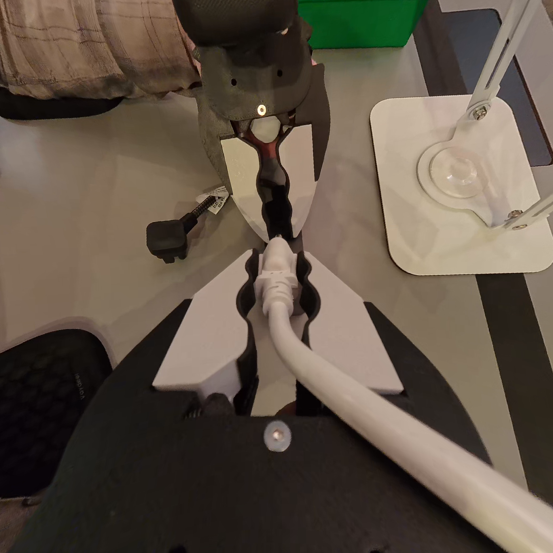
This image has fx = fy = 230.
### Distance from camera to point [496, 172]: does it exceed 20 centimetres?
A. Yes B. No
A

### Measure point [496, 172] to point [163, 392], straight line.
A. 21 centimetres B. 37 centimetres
B

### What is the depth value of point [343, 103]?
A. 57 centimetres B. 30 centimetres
B

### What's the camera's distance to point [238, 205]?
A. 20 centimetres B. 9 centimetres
A

